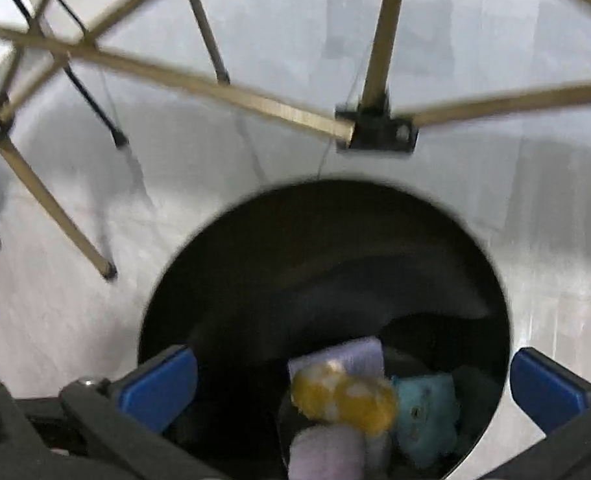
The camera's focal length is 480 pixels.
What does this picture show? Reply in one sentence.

It shows a view down into a round black container holding a few colourful, soft-looking items, with a pole frame behind it and blue-padded gripper fingers on either side.

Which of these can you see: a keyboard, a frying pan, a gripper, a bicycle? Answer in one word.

Gripper

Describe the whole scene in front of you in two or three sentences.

A round black container sits on a pale, shiny floor with several soft-looking items inside, including a yellow and white one, a teal one and pale purple ones. Above it is a frame of tan poles joined by black connectors. Gripper fingers with blue pads reach in from the lower left and right.

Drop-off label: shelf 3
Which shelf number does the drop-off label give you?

The label gives shelf 3.

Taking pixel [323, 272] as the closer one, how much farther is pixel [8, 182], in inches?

Roughly 18.4 inches farther from the camera.

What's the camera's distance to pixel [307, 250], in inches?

Roughly 14.9 inches.

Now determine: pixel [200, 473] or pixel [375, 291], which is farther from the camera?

Pixel [375, 291] is further.

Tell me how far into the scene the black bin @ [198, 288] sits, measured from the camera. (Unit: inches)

About 13.0 inches.

